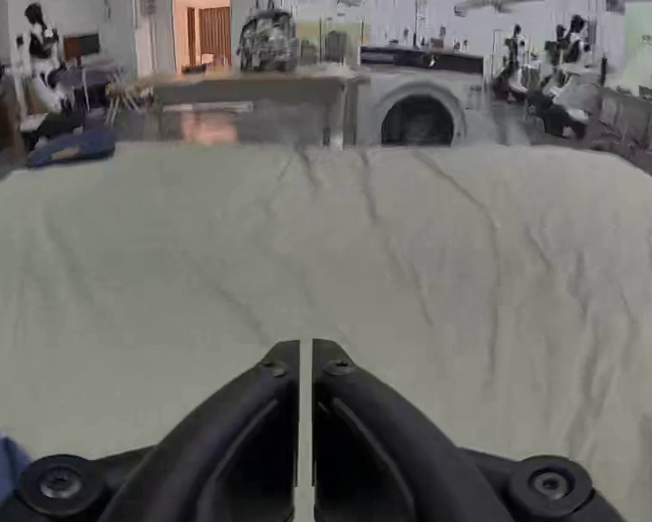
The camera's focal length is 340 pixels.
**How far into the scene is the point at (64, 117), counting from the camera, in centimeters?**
In this image, the depth of the point at (64, 117) is roughly 254 centimeters.

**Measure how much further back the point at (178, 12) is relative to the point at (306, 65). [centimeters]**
The additional distance from the camera to the point at (178, 12), beyond the point at (306, 65), is 343 centimeters.

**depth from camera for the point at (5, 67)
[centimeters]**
From where the picture was taken, the point at (5, 67) is about 198 centimeters away.

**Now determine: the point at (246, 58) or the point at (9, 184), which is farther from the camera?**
From the camera's viewpoint, the farther of the point at (246, 58) and the point at (9, 184) is the point at (246, 58).

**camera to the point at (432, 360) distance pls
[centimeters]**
Seen from the camera, the point at (432, 360) lies at a depth of 34 centimeters.

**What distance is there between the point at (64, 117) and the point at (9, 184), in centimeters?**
The distance separating the point at (64, 117) and the point at (9, 184) is roughly 300 centimeters.

